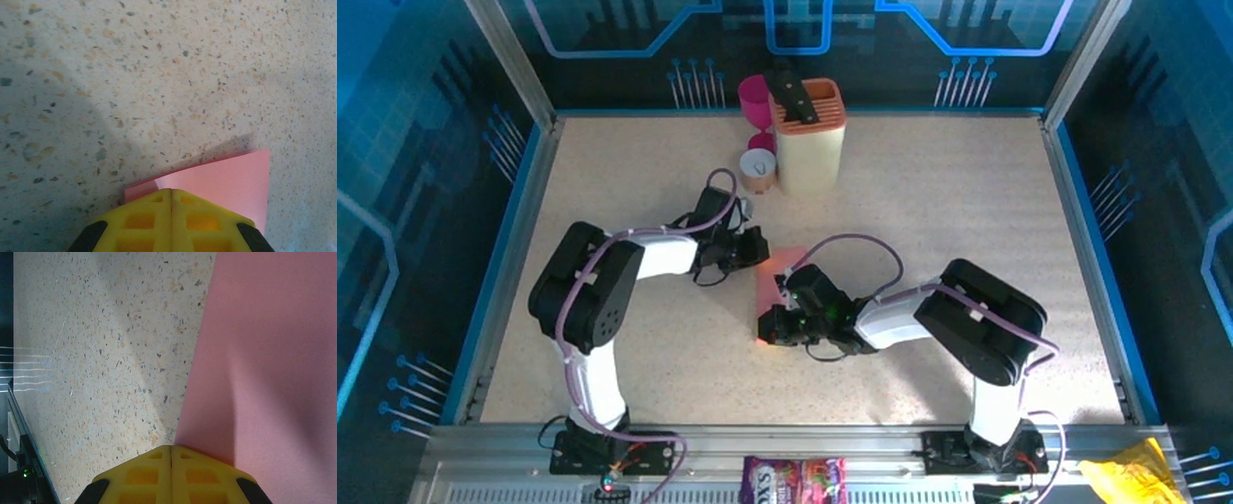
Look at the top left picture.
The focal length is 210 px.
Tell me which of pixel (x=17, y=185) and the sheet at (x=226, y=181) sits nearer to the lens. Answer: Pixel (x=17, y=185) is in front.
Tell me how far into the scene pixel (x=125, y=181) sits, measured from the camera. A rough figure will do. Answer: Maybe 3 inches.
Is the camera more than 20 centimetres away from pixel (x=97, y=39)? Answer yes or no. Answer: no
